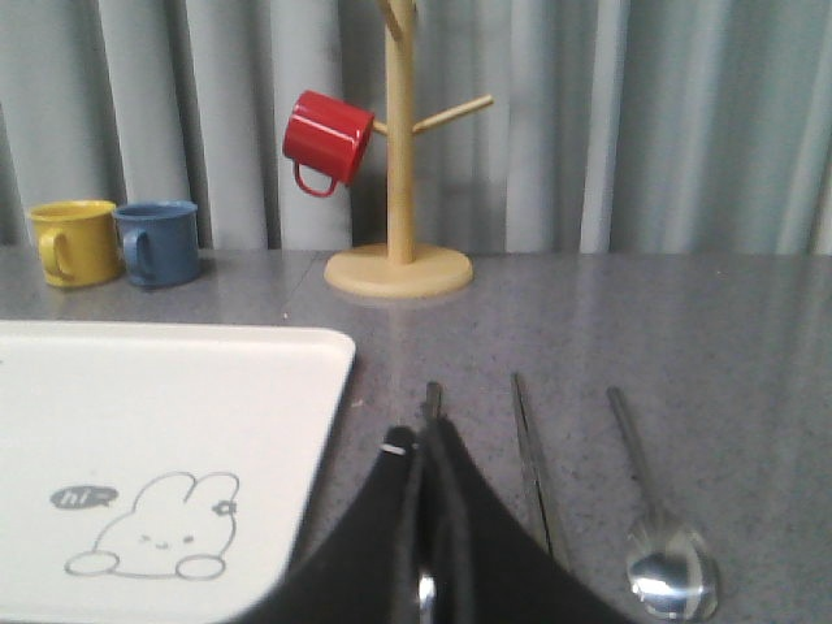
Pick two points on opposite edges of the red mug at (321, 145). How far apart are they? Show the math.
Real span ≈ 7.3 cm
Endpoints: (285, 132), (359, 160)
Span in pixels = √((359 - 285)² + (160 - 132)²) = 79 px
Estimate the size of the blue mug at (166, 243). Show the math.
Real span ≈ 6.8 cm
Endpoints: (123, 246), (197, 242)
Span in pixels = √((197 - 123)² + (246 - 242)²) = 74 px
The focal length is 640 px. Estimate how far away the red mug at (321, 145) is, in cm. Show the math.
Distance = focal length × real span / span in pixels = 640 × 7.3 / 79 = 59.1 cm
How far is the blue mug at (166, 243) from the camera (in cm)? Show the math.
Distance = focal length × real span / span in pixels = 640 × 6.8 / 74 = 58.8 cm
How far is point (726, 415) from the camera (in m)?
0.388
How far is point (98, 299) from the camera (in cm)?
57.9
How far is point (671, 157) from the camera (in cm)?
69.6
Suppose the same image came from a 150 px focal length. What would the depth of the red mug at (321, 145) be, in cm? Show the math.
Distance = focal length × real span / span in pixels = 150 × 7.3 / 79 = 13.9 cm
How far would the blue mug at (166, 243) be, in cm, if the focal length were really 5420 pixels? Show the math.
Distance = focal length × real span / span in pixels = 5420 × 6.8 / 74 = 498.1 cm
